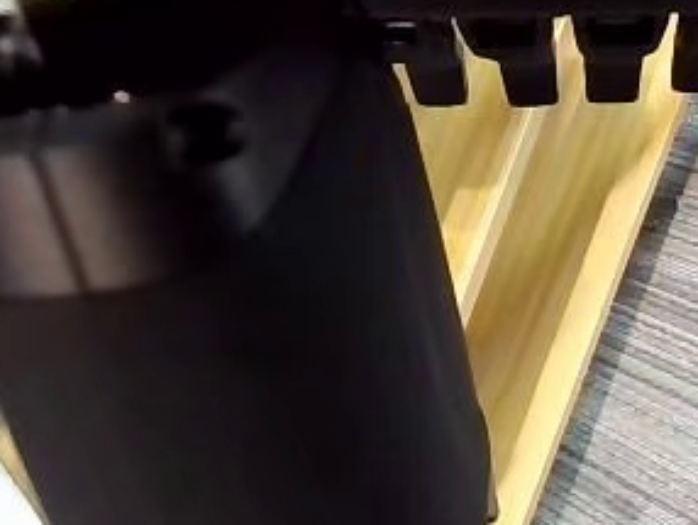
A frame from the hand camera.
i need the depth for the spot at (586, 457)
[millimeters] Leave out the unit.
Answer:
641
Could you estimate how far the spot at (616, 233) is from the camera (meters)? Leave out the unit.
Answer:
0.542
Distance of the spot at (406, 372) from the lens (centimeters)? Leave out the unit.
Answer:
6.0
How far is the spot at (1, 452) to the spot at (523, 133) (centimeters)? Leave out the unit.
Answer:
27.9
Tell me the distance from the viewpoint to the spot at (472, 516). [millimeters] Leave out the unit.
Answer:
69
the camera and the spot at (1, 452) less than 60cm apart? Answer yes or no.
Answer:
yes
